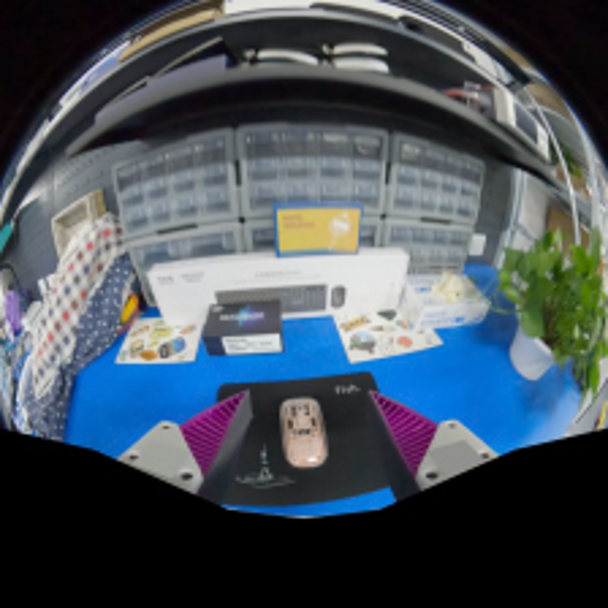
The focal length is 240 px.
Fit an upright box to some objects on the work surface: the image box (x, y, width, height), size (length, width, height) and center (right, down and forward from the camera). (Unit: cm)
black box: [204, 301, 78, 55]; [14.2, 8.6, 5.6]; [-11.1, 5.3, 44.0] cm

